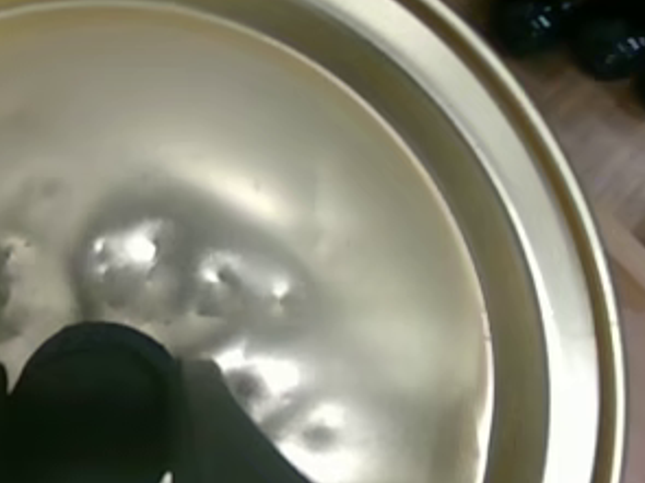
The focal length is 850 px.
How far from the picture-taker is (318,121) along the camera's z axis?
15.4 centimetres

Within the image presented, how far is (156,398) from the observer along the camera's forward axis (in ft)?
0.399

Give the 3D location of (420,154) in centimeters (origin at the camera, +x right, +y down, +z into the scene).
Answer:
(1.7, -1.6, 15.7)

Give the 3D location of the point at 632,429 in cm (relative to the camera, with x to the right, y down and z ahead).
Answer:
(8.8, 5.4, 26.2)

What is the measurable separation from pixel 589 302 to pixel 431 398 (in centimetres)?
3.2

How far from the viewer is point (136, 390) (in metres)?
0.121

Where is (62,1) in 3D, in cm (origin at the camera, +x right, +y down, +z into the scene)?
(-4.6, -4.3, 14.4)

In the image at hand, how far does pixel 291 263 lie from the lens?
15.6cm

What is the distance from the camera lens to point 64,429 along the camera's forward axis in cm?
11.9

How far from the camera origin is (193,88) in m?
0.150

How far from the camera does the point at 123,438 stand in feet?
0.393

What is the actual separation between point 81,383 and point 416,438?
0.219 feet

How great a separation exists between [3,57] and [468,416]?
0.106 m

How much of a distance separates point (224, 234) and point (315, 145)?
0.023 metres

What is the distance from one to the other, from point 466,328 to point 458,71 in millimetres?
46

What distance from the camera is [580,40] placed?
0.219 metres

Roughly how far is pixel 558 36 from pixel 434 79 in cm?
8.7

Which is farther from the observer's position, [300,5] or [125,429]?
[300,5]

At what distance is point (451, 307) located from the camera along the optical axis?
160 mm
